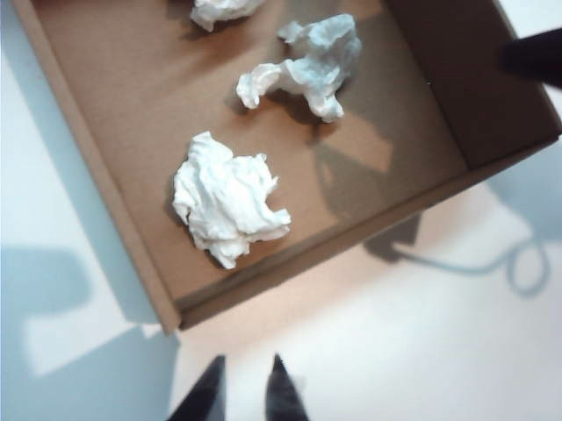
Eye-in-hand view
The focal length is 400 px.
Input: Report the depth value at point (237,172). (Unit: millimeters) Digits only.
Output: 175
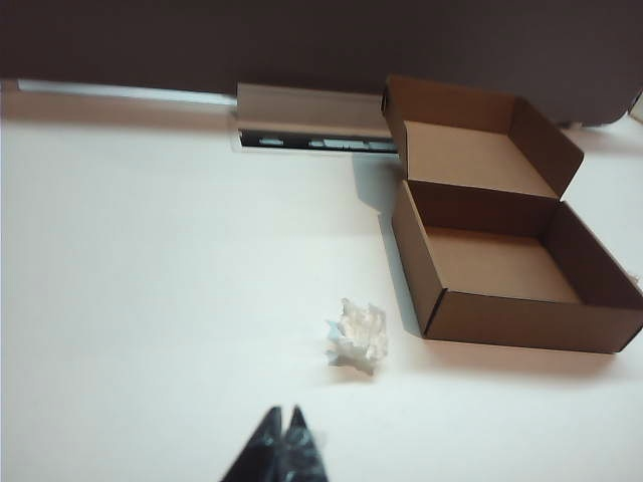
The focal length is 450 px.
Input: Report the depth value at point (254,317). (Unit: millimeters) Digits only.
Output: 403
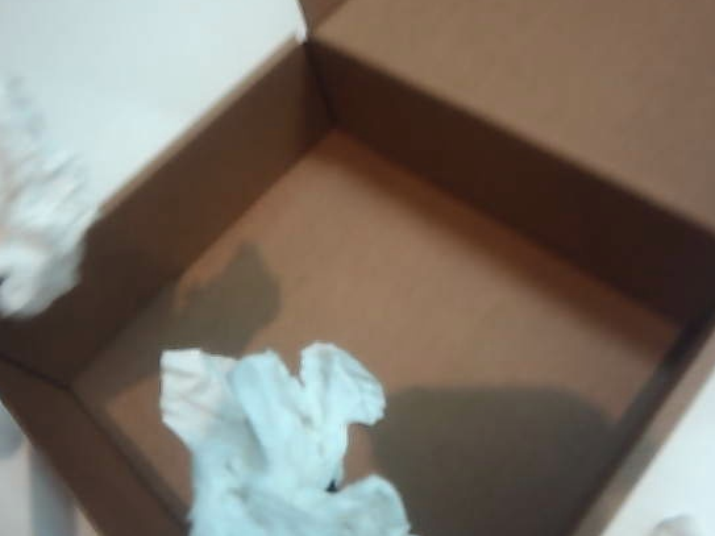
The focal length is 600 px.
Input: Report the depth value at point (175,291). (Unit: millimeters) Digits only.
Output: 285
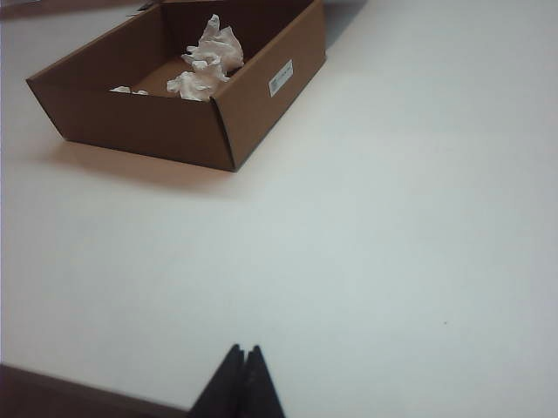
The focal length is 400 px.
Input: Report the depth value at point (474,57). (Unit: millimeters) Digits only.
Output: 361
